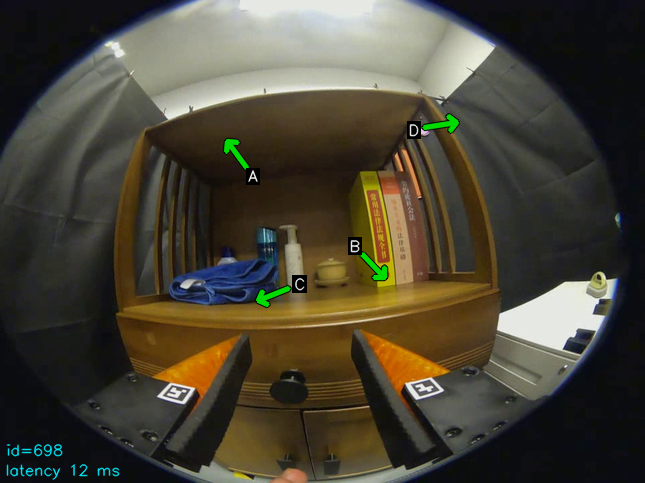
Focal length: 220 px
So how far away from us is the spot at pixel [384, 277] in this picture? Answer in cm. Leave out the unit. 42.6
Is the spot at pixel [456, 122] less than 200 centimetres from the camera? yes
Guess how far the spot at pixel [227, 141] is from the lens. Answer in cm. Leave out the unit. 41.5
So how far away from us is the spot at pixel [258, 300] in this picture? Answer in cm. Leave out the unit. 37.0
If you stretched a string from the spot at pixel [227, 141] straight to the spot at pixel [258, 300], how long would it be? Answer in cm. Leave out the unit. 39.7
